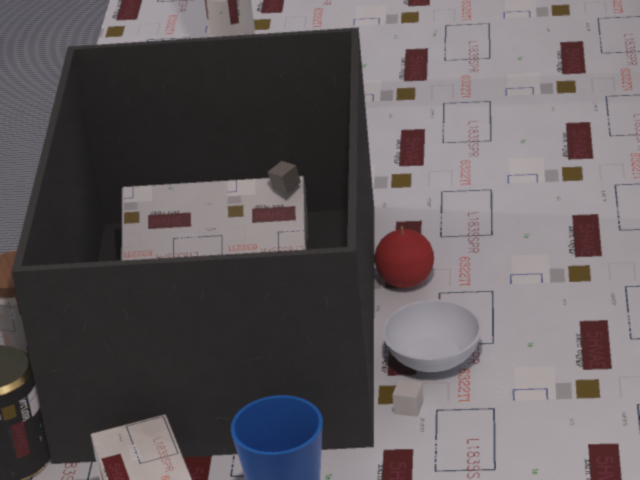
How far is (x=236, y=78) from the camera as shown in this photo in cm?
213.8

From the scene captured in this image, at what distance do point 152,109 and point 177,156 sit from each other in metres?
0.062

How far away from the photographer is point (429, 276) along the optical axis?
211.8cm

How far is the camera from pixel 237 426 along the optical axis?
1.794m

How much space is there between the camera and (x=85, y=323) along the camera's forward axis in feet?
6.005

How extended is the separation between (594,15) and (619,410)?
2.498ft

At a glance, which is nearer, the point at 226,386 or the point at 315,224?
the point at 226,386

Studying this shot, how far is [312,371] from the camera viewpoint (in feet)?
6.087

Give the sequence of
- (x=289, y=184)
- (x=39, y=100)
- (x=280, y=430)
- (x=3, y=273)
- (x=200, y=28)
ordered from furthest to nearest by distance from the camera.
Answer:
(x=39, y=100) > (x=200, y=28) > (x=289, y=184) > (x=3, y=273) > (x=280, y=430)

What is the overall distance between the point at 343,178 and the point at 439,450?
1.359 ft

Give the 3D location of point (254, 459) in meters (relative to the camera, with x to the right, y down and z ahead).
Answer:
(-0.056, 0.187, 1.760)

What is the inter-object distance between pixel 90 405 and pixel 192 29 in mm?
830

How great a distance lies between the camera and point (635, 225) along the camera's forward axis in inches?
85.08

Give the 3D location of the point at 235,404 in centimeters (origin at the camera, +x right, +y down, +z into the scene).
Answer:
(-7.7, 14.9, 187.9)

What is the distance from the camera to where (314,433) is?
180.6 centimetres

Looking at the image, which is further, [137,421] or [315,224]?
[315,224]

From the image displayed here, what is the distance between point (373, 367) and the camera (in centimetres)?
198.7
